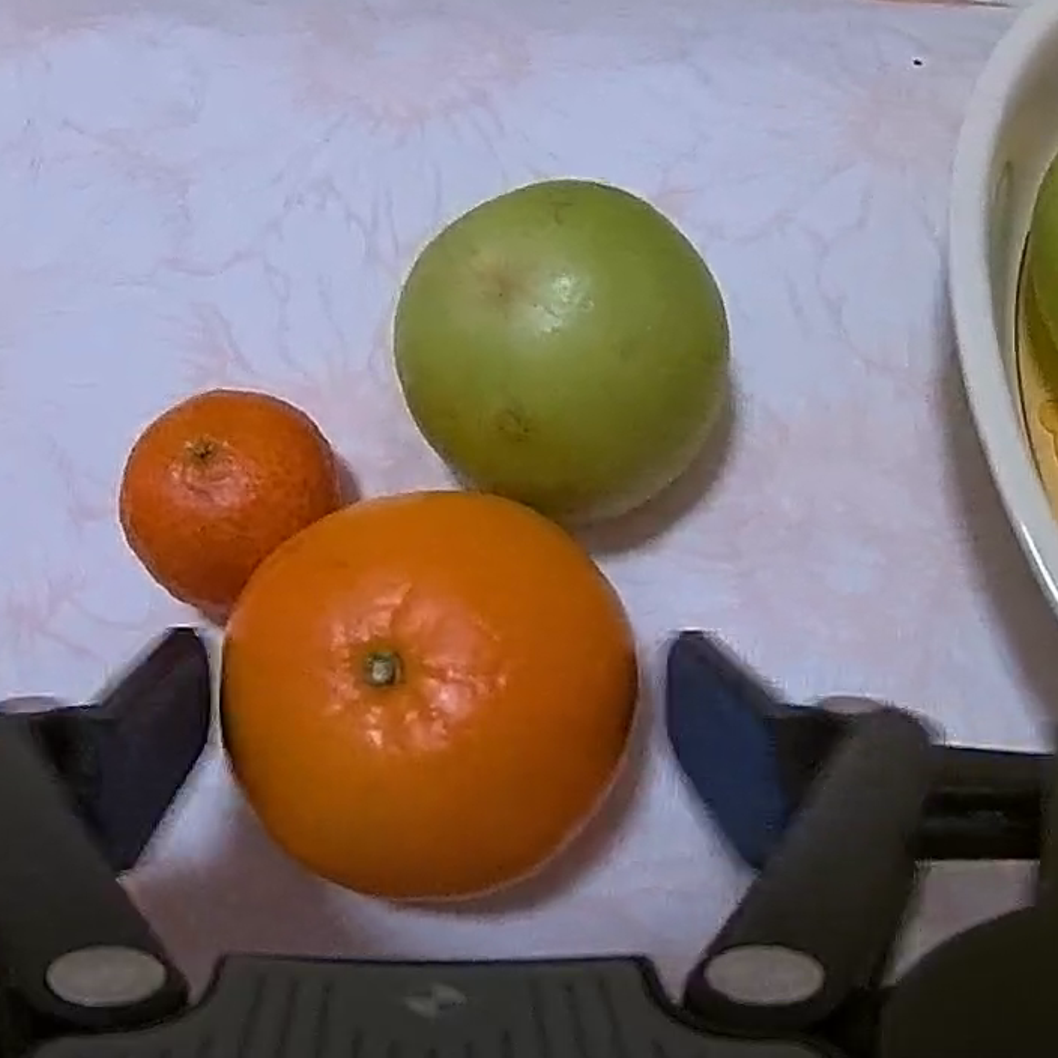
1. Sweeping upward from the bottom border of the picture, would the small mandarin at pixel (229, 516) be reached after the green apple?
no
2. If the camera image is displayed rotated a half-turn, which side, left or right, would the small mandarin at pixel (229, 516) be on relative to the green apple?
right
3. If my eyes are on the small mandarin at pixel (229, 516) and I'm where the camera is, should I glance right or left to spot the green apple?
right
